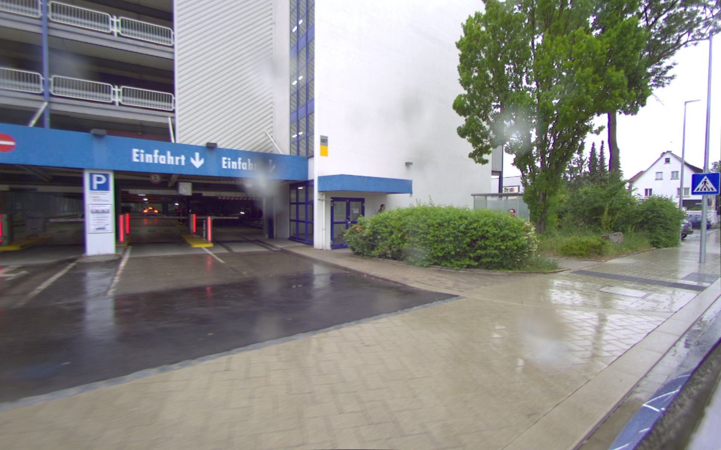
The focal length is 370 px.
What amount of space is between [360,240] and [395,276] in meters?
3.69

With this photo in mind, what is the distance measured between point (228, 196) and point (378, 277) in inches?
523

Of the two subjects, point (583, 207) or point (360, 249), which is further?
point (583, 207)

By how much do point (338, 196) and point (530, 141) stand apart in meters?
8.20

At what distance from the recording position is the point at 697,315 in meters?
13.3

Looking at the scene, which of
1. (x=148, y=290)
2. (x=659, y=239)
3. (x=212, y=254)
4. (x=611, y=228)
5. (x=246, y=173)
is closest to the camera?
(x=148, y=290)

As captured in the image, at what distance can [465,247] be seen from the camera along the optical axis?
31.2 feet

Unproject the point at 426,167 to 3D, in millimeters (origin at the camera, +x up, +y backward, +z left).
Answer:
(2737, -19825, -3765)

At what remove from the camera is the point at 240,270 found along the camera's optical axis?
984 centimetres

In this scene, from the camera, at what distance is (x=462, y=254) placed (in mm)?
9693

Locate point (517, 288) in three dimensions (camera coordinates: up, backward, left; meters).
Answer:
(-1.64, -9.43, -4.09)

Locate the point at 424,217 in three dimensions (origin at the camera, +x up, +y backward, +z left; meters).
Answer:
(0.08, -10.02, -1.85)

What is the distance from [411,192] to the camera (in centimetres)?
1898

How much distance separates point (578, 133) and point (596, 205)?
7529 mm

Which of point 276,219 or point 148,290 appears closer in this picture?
point 148,290

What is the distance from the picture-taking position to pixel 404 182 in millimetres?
16336

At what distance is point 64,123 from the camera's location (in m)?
18.1

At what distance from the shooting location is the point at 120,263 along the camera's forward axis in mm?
10393

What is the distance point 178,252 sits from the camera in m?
13.5

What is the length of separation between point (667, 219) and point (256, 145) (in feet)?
69.3

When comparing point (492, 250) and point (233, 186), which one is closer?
point (492, 250)

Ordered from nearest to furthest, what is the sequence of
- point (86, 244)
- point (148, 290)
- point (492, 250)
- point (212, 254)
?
point (148, 290) < point (492, 250) < point (86, 244) < point (212, 254)

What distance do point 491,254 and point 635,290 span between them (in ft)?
9.60
